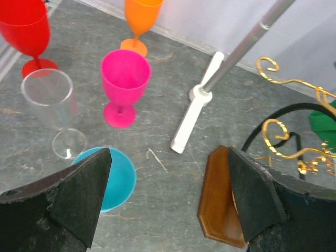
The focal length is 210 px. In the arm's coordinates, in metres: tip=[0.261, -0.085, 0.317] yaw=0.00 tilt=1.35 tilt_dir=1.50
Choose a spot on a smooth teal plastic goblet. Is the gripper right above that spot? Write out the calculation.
Smooth teal plastic goblet: pixel (122, 178)
Spot straight below the gripper: (134, 186)
Offset right in the picture ≈ -0.015 m
Offset up in the picture ≈ 0.014 m
Picture right, in the arm's axes = (cos(yaw), sin(yaw)) = (cos(0.00), sin(0.00)) = (1.000, 0.000)
Picture up, in the arm's axes = (-sin(yaw), cos(yaw)) = (0.000, 1.000)
Move = offset right · picture right + offset up · picture up = -0.015 · (1.000, 0.000) + 0.014 · (0.000, 1.000) = (-0.015, 0.014) m
New position = tip + move = (0.261, -0.085) + (-0.015, 0.014) = (0.246, -0.071) m
Distance to move = √((-0.015)² + 0.014²) = 0.021 m
Lined up (within 0.02 m)? 0.021 ≥ 0.02, so no
